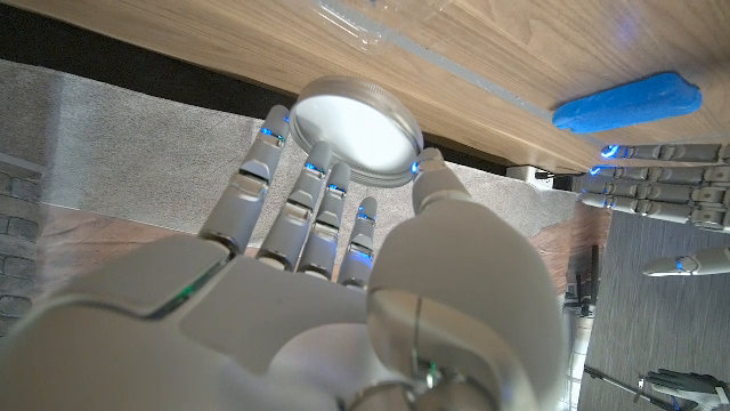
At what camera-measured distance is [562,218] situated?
0.873 metres

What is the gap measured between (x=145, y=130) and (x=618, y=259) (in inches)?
86.61

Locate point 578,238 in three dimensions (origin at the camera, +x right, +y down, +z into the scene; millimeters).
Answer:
(787, 88, 910)

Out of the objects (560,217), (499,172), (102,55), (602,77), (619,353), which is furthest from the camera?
(619,353)

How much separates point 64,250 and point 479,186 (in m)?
0.808

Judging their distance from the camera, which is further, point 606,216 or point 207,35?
point 606,216

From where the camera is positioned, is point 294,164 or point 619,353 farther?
point 619,353

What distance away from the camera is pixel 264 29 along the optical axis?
309 millimetres

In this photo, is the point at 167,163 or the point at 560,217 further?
the point at 560,217

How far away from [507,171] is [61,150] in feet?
3.161

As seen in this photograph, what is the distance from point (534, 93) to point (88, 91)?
61.6 centimetres

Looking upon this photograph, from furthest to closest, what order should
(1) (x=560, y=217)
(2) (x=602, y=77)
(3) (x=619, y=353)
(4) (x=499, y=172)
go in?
1. (3) (x=619, y=353)
2. (1) (x=560, y=217)
3. (4) (x=499, y=172)
4. (2) (x=602, y=77)

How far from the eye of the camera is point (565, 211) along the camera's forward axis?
0.876 meters

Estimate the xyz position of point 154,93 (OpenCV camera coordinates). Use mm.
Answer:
(-317, -169, 390)

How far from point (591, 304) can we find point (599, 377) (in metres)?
1.055

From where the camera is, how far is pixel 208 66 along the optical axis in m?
0.416

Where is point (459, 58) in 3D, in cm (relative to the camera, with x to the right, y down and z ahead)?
(12.4, -17.6, 31.6)

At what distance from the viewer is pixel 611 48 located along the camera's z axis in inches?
10.49

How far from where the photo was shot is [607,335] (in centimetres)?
150.4

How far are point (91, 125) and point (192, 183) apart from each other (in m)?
0.131

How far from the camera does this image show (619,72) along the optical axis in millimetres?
300

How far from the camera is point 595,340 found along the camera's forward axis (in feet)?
5.065

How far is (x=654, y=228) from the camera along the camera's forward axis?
1423 mm
